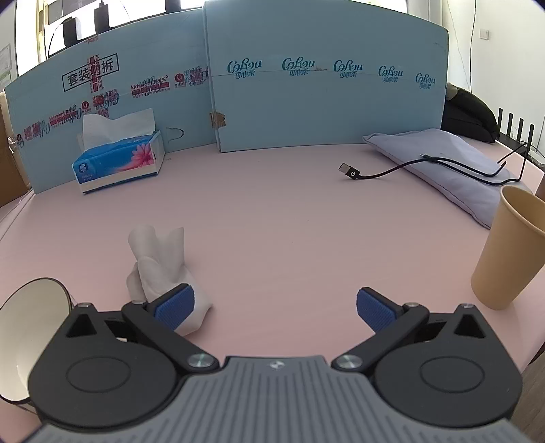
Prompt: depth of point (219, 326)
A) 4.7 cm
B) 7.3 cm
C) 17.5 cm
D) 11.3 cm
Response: C)

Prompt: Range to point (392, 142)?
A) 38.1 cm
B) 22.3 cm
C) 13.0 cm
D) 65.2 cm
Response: A)

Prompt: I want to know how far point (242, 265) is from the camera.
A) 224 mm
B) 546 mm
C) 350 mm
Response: A)

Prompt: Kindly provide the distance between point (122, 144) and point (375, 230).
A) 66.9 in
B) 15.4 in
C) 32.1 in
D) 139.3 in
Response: B)

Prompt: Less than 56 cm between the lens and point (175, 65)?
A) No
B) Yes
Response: B)

